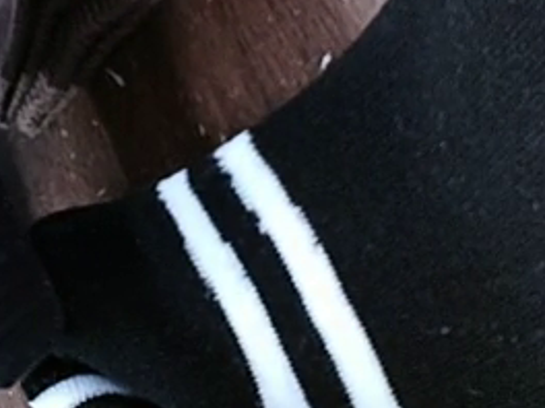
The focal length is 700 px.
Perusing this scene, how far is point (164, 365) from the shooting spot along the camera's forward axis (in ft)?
0.305

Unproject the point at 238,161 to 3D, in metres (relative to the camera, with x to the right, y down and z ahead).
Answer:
(-0.004, -0.005, 0.089)

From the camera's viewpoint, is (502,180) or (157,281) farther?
(157,281)

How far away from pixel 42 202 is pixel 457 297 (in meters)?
0.082

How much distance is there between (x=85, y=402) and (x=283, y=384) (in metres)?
0.028

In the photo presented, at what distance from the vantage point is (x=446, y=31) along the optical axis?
0.071 metres

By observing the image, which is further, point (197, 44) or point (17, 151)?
point (17, 151)

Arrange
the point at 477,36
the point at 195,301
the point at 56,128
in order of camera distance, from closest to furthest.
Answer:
1. the point at 477,36
2. the point at 195,301
3. the point at 56,128

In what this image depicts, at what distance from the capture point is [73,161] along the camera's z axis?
0.119m

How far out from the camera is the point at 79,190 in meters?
0.118

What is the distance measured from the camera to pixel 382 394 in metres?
0.080

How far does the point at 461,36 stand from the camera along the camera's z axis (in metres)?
0.070

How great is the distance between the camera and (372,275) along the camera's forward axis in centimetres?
8.0

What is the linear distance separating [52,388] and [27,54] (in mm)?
55

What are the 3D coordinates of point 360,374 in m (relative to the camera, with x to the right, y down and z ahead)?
(0.011, 0.020, 0.082)

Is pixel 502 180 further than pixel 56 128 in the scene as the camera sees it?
No

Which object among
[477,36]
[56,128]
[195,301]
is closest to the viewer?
[477,36]

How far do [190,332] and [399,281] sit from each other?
30 millimetres

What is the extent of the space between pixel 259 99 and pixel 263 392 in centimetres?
3.8

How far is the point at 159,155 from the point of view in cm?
10.5

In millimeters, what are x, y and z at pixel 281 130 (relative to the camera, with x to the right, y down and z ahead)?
(1, -9, 86)

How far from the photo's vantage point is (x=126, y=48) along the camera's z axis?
0.354ft
